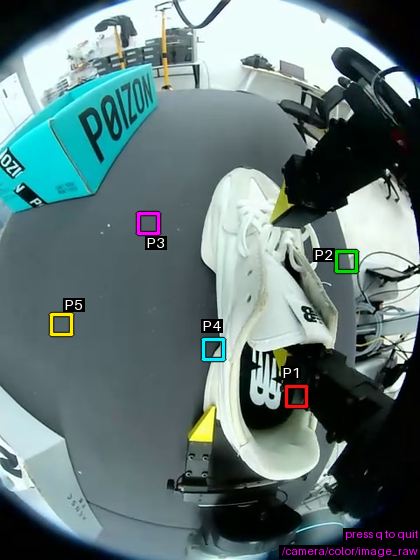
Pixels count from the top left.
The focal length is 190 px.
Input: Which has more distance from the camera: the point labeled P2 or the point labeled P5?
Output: The point labeled P2.
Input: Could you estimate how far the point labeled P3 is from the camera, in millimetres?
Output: About 221 mm.
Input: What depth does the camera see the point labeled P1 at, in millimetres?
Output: About 62 mm.
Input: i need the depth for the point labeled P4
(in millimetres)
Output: About 181 mm.
